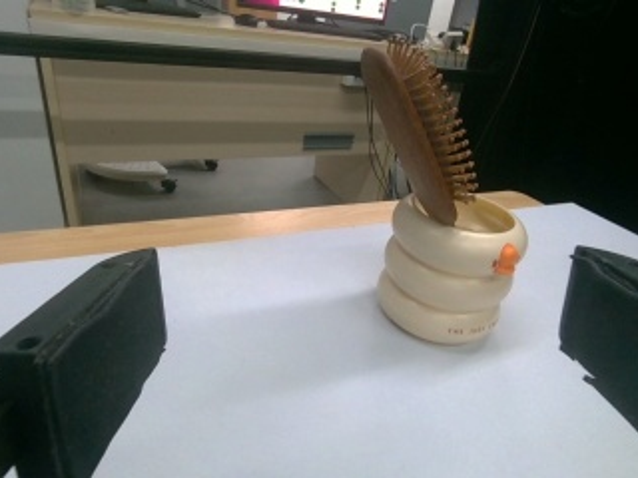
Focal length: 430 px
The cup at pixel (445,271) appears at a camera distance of 31.5 cm.
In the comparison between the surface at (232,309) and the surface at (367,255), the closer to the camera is the surface at (232,309).
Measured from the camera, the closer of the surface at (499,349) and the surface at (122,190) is the surface at (499,349).
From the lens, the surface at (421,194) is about 30.1 cm away.
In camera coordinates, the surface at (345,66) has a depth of 118.0 cm.
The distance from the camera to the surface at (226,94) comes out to 140.1 cm.
